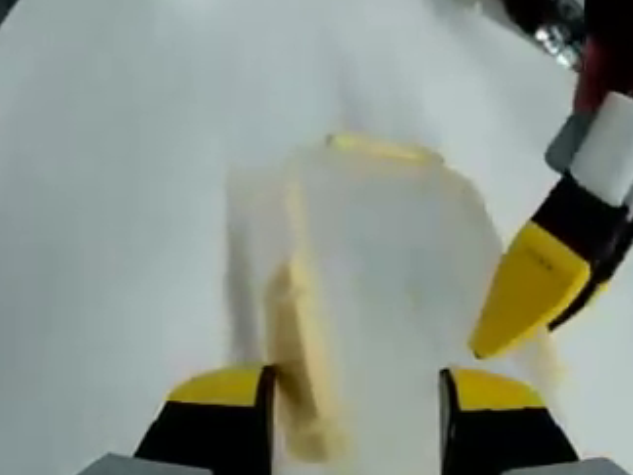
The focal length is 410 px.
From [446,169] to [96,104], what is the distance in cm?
25.8

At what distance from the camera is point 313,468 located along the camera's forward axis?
0.540ft

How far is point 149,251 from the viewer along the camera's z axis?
18.3cm

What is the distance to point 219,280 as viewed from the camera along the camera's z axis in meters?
0.19

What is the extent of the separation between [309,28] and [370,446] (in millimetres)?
331

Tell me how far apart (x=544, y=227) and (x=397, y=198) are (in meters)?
0.16

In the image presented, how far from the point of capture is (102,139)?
0.20m

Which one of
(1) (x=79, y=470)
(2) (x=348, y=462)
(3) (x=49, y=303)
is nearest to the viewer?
(1) (x=79, y=470)

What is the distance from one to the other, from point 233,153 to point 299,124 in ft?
0.19

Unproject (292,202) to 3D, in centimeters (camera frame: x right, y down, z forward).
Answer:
(-1.4, -2.0, 23.4)

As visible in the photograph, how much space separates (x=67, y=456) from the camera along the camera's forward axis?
0.12m

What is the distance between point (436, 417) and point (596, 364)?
0.620 feet

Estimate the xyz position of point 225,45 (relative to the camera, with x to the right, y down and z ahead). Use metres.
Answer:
(-0.070, -0.139, 0.278)

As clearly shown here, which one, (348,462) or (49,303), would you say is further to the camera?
(348,462)

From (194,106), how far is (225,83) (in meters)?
0.03

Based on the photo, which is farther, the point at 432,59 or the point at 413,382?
the point at 432,59

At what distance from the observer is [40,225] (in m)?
0.16

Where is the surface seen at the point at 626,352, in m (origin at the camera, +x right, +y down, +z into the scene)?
(0.295, 0.124, 0.310)

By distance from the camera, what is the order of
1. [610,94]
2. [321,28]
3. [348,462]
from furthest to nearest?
[321,28] > [348,462] > [610,94]

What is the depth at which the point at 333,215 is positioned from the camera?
0.24 m

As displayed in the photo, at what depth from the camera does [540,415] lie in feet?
0.27

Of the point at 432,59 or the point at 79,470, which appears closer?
the point at 79,470

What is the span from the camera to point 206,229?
0.20 m
